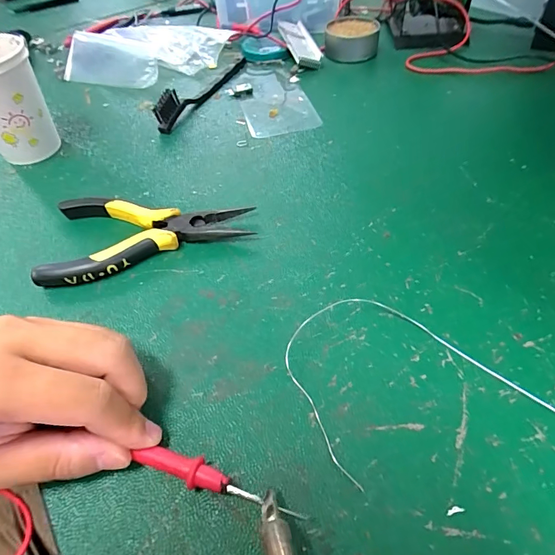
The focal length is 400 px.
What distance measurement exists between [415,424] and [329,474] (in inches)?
2.02

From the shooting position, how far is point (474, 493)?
0.604ft

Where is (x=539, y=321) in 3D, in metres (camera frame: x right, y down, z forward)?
(0.157, 0.026, 0.239)

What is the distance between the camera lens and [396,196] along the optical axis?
318mm

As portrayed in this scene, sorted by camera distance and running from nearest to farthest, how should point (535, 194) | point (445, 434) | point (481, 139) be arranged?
1. point (445, 434)
2. point (535, 194)
3. point (481, 139)

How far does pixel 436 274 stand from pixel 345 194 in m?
0.101

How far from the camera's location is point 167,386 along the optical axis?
230mm

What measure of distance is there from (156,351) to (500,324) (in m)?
0.209

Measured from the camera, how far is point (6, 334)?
0.576ft

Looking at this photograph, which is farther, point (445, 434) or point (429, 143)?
point (429, 143)

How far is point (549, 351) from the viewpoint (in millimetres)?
225

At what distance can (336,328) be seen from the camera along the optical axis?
0.245 meters

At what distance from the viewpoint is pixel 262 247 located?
0.291 metres

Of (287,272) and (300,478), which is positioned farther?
(287,272)

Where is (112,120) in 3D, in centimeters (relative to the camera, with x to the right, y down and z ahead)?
(-17.4, -16.6, 42.1)

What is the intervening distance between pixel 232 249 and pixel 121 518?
0.574ft

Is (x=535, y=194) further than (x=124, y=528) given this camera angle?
Yes

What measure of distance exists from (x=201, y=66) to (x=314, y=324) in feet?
1.283

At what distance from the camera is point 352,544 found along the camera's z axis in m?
0.174

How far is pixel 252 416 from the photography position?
0.214m

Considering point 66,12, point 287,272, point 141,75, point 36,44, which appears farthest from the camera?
point 66,12

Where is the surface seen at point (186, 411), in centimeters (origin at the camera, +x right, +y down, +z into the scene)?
(-5.0, 7.3, 21.8)

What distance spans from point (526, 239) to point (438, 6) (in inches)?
13.20
